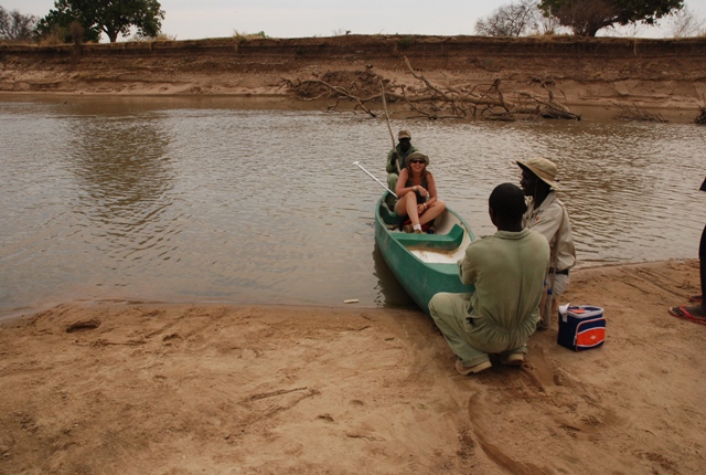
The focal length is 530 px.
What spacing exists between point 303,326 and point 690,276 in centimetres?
396

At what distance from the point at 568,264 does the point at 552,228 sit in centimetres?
35

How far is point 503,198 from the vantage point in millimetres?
3066

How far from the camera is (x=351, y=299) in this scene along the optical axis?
5094 mm

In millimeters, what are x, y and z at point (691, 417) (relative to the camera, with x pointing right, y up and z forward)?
(1941, -1029, 3027)

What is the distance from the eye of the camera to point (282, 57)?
3086cm

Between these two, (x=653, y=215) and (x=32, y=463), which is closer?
(x=32, y=463)

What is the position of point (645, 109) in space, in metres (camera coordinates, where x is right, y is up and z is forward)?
(12.36, 5.38, 22.25)

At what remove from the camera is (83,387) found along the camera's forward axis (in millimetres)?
3344

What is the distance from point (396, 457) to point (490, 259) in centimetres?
123

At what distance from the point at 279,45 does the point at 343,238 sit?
1067 inches

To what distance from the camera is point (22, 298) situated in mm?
4977

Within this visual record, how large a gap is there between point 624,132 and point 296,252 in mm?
14200

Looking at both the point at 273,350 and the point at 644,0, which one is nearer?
the point at 273,350

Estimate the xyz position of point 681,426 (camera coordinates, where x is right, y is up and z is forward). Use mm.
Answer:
(1828, -1054, 2938)

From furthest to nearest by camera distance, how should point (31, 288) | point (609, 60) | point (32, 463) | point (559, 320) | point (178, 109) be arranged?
1. point (609, 60)
2. point (178, 109)
3. point (31, 288)
4. point (559, 320)
5. point (32, 463)

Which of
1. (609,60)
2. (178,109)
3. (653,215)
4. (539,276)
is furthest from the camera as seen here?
(609,60)

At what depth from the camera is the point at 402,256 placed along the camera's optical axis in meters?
4.80

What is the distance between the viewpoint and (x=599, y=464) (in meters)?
2.65

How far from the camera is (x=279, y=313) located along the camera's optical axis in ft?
15.6

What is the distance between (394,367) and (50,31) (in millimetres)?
45590

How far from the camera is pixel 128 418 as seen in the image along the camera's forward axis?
9.95 feet

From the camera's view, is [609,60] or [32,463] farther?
[609,60]
